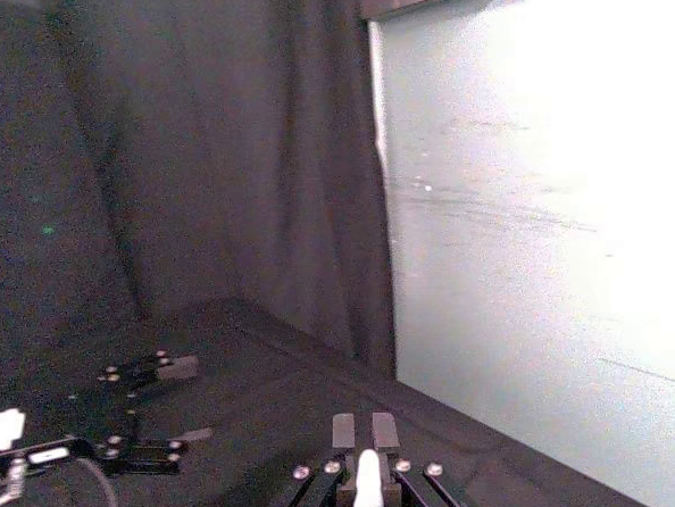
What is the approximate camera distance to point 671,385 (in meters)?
0.603

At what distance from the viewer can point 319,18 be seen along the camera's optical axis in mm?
780

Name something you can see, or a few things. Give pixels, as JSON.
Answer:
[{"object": "white handle", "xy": [366, 485]}]

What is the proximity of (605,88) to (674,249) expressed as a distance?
22.1 cm

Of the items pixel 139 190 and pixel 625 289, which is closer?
pixel 625 289

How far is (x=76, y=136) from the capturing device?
673mm

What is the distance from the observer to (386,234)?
0.887 meters

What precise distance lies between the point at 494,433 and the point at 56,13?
783 millimetres

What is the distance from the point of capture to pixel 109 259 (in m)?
0.750

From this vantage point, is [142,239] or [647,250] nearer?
[647,250]

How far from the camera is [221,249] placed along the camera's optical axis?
33.57 inches

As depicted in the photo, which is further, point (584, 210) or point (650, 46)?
point (584, 210)

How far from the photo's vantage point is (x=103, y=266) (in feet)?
2.444

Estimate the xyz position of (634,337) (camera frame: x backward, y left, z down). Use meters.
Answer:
(-0.621, -0.414, 0.116)

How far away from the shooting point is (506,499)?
37.6cm

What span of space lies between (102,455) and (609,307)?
2.116 feet

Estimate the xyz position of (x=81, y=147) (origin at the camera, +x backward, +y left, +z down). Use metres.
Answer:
(-0.681, 0.394, -0.164)

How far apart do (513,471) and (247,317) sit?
50.3cm
